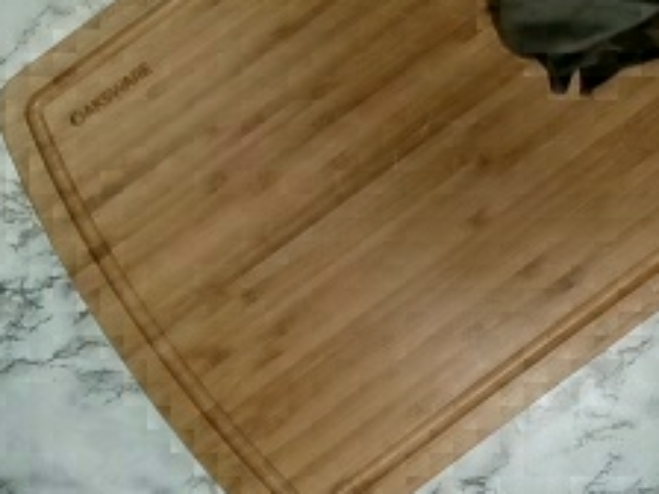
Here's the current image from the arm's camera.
From where the picture was taken, pixel <54, 313> is about 18.8 inches away.
From the viewpoint of this photo, pixel <136, 192> is 18.7 inches away.
Pixel <54, 313> and pixel <307, 233> are 5.3 inches apart.
From the viewpoint of this photo, pixel <433, 72> is 17.9 inches away.
